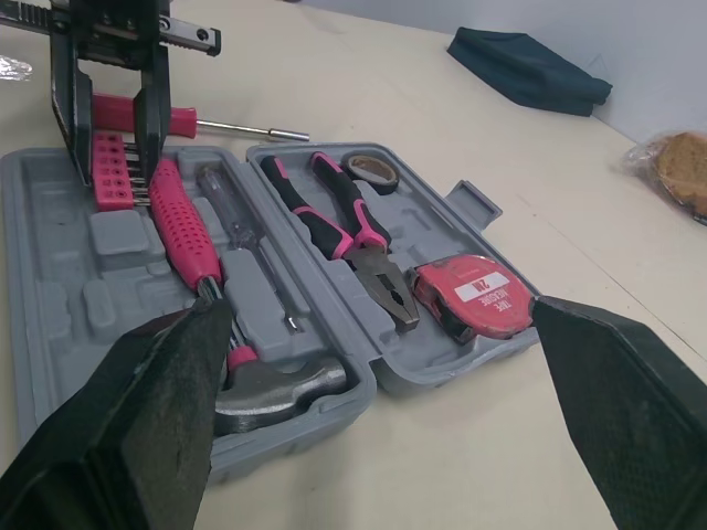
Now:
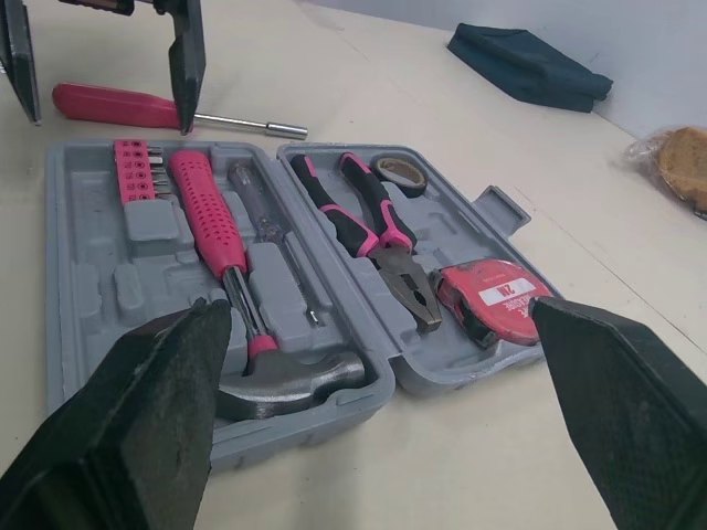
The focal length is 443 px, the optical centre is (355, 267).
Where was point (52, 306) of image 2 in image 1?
[18, 329]
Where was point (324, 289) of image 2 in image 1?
[301, 295]
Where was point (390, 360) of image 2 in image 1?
[370, 363]
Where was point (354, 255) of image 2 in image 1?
[329, 258]
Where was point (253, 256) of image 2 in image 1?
[227, 264]
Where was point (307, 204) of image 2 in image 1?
[280, 207]
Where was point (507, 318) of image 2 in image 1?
[483, 313]
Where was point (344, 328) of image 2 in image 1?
[323, 333]
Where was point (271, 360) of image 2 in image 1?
[251, 371]
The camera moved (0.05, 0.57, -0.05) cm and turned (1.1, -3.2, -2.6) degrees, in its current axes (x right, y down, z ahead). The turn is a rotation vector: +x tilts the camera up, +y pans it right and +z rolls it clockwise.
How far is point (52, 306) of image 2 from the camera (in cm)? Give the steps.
Match in image 1: (18, 329)
Lens distortion: small
With the camera's turn undone = (18, 329) rotated by (-1.1, 3.2, 2.6) degrees = (52, 321)
Disparity in y = 321 - 306 = 15 px
Pixels from centre = 321 - 267 = 54 px
Depth = (focal length * move down - pixels from centre * move ahead) / disparity = (443 * 0.57 - 54 * (-0.05)) / 15 = (252.51 - (-2.7)) / 15 = 255.21 / 15 = 17.0 cm
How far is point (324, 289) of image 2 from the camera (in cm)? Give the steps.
Match in image 1: (301, 295)
Lens distortion: small
With the camera's turn undone = (301, 295) rotated by (-1.1, 3.2, 2.6) degrees = (325, 301)
Disparity in y = 301 - 289 = 12 px
Pixels from centre = 301 - 267 = 34 px
Depth = (focal length * move down - pixels from centre * move ahead) / disparity = (443 * 0.57 - 34 * (-0.05)) / 12 = (252.51 - (-1.7)) / 12 = 254.21 / 12 = 21.2 cm
